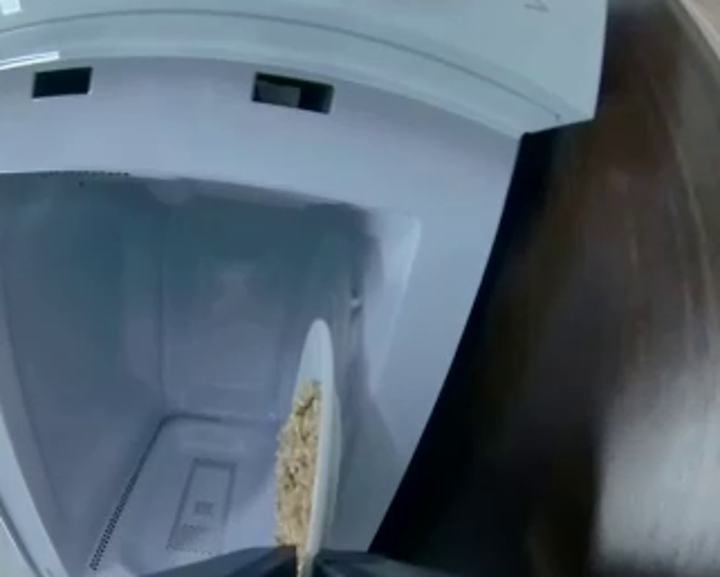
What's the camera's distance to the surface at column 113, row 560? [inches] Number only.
6.6
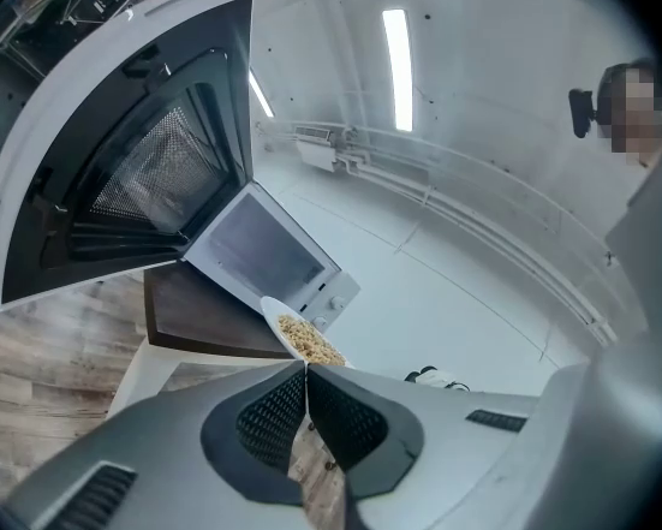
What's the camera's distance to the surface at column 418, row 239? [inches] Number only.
98.2
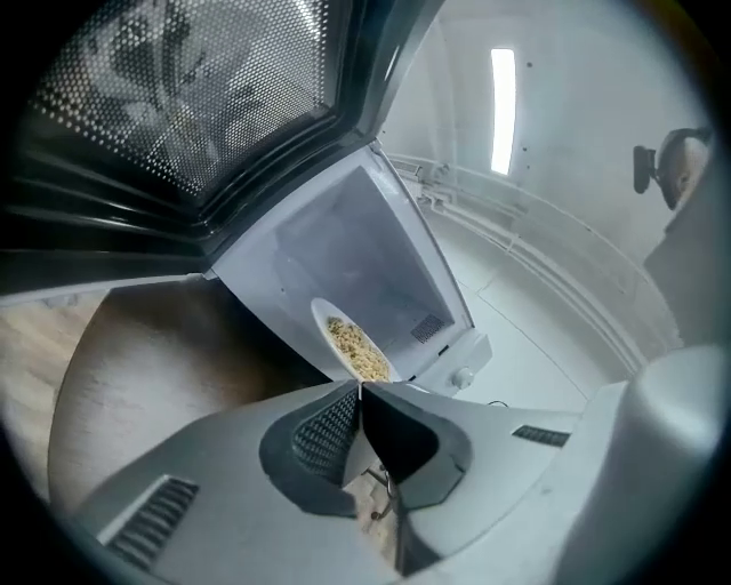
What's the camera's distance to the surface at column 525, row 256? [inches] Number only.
66.0
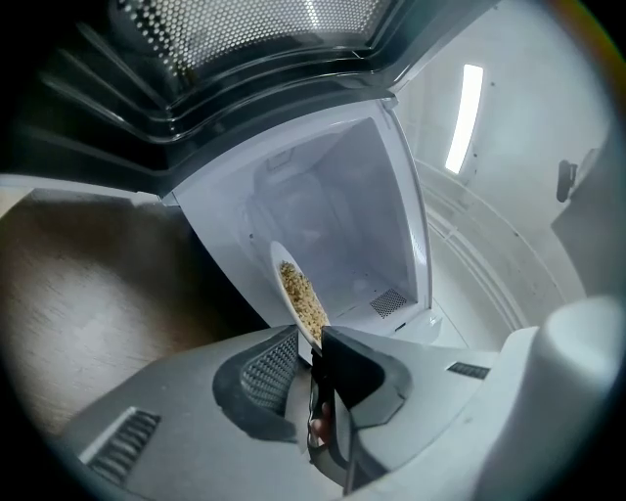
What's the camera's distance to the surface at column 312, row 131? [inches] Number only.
4.5
